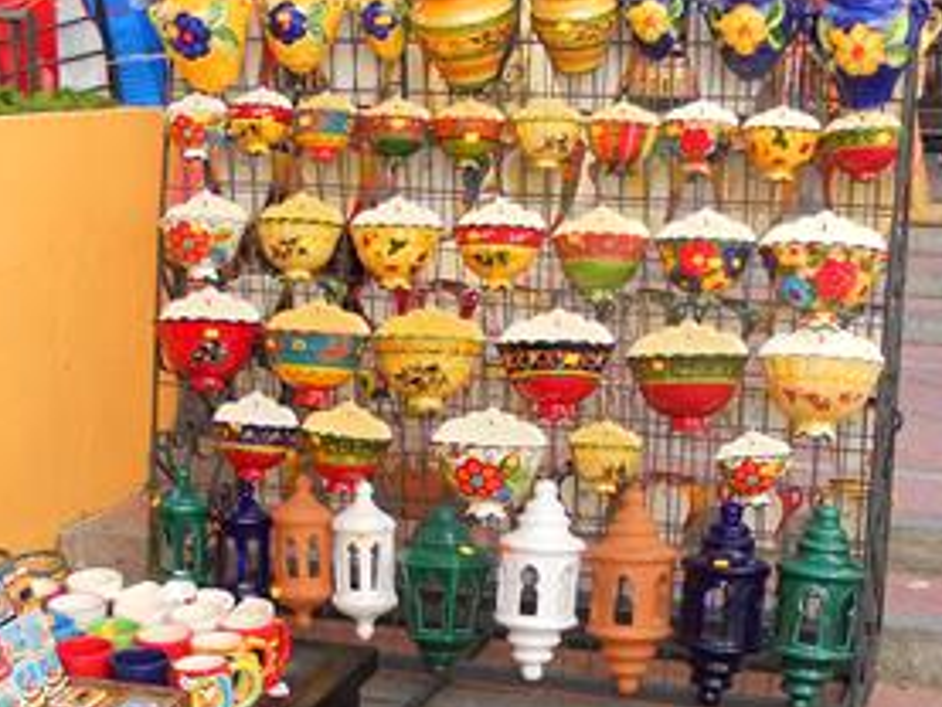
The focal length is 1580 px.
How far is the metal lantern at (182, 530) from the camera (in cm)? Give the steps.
Endpoints: (182, 464), (182, 578)
Physical size ≈ 25.8 cm
Size in the image = 578 - 464 = 114 px
Distance from the camera = focal length * physical size / size in the image = 1580 * 25.8 / 114 = 357.6 cm
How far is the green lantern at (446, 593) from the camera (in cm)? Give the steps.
Endpoints: (446, 502), (446, 666)
Physical size ≈ 35.1 cm
Size in the image = 666 - 502 = 164 px
Distance from the camera = focal length * physical size / size in the image = 1580 * 35.1 / 164 = 338.2 cm
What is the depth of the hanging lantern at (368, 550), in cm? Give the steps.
Endpoints: (364, 479), (364, 639)
Physical size ≈ 34.0 cm
Size in the image = 639 - 479 = 160 px
Distance from the camera = focal length * physical size / size in the image = 1580 * 34.0 / 160 = 335.8 cm
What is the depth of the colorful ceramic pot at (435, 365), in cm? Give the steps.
Endpoints: (374, 355), (483, 355)
Physical size ≈ 22.2 cm
Size in the image = 483 - 374 = 109 px
Distance from the camera = focal length * physical size / size in the image = 1580 * 22.2 / 109 = 321.8 cm
